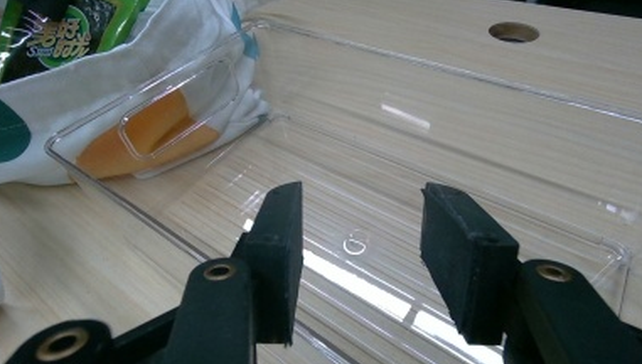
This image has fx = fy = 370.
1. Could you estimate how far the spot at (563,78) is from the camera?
approx. 31.1cm
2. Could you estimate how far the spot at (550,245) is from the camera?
approx. 19.9cm
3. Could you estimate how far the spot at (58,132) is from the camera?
approx. 21.3cm
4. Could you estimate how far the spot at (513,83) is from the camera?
approx. 31.2cm
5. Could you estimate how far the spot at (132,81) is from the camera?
approx. 20.6cm
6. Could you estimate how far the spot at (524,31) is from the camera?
approx. 38.4cm
